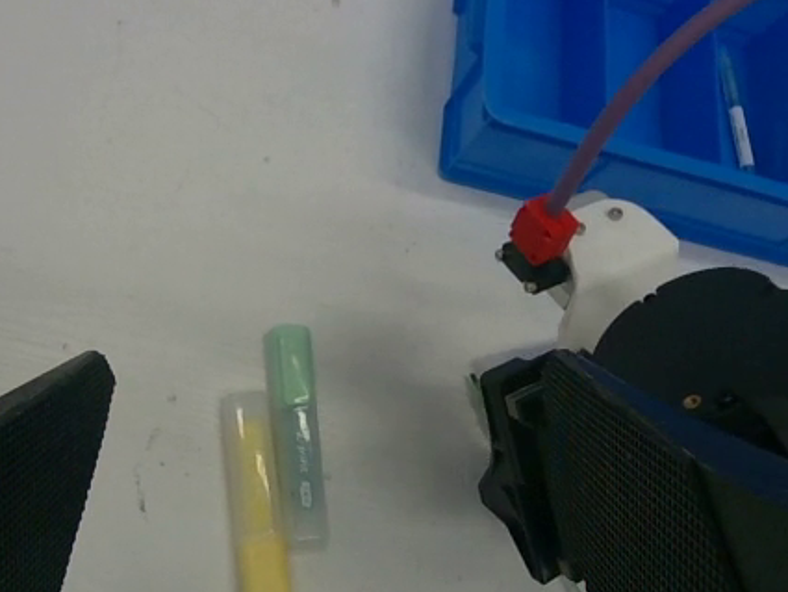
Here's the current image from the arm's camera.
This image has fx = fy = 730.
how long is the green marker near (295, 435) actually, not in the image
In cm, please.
11.7cm
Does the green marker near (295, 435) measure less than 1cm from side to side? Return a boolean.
false
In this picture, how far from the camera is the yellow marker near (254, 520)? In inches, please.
14.2in
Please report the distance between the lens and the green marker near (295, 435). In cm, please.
38.0cm
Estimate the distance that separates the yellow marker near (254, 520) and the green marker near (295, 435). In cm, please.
4.7cm
